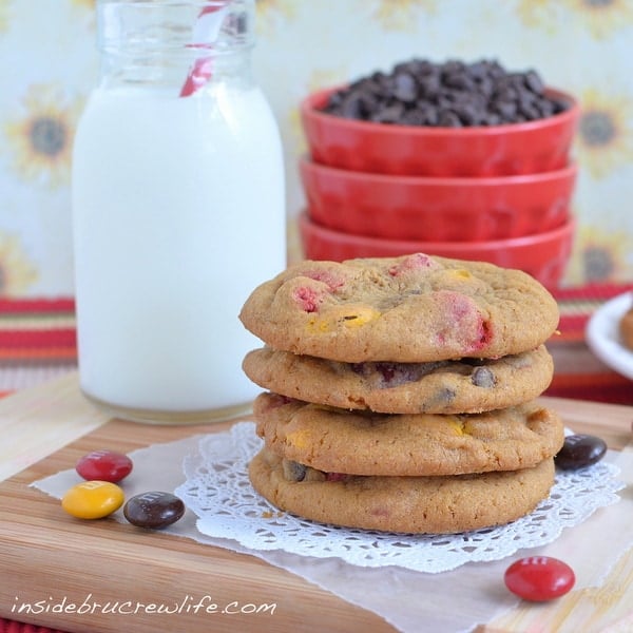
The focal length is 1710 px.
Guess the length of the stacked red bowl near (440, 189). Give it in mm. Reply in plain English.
Physically, the stacked red bowl near (440, 189) is about 88 millimeters in length.
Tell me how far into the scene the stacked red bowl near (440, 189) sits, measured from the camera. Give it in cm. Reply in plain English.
The distance between the lens and the stacked red bowl near (440, 189) is 55 centimeters.
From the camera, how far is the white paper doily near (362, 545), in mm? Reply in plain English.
The distance between the lens and the white paper doily near (362, 545) is 394 millimeters.
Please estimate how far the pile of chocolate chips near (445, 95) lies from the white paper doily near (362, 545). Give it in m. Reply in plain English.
The direct distance between the pile of chocolate chips near (445, 95) and the white paper doily near (362, 545) works out to 0.21 meters.
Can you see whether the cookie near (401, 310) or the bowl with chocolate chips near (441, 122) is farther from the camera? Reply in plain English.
For the cookie near (401, 310) versus the bowl with chocolate chips near (441, 122), the deeper object is the bowl with chocolate chips.
